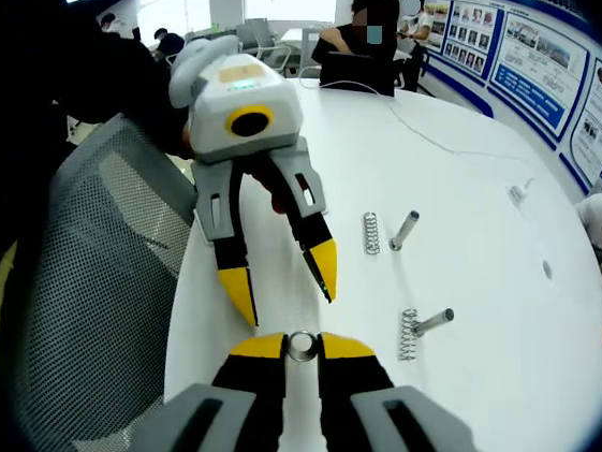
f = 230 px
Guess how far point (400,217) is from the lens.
27.7 cm
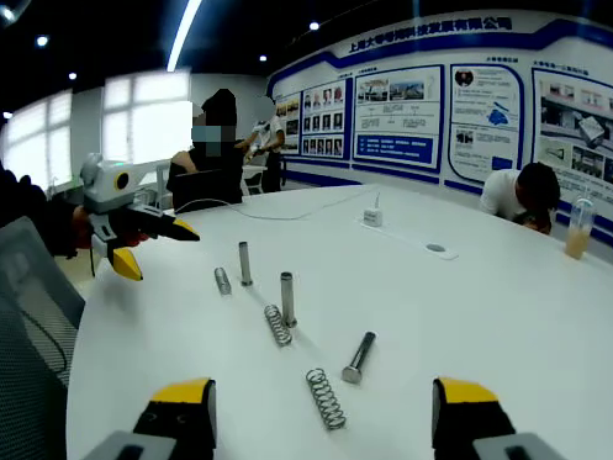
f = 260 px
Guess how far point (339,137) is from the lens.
311.1 cm
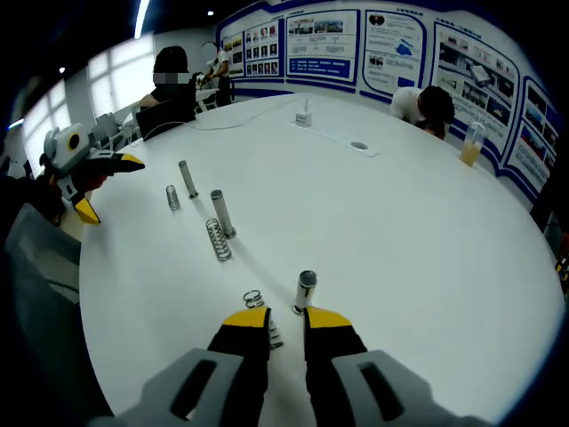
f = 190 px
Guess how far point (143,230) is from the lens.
20.3 cm
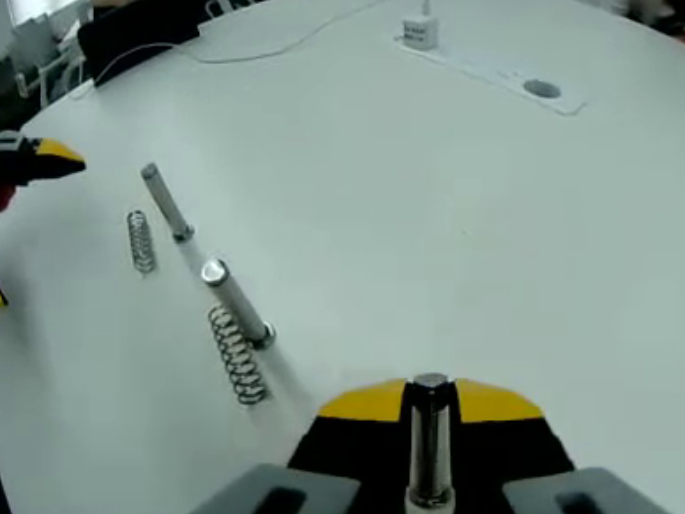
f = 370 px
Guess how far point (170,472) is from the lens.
14.8 cm
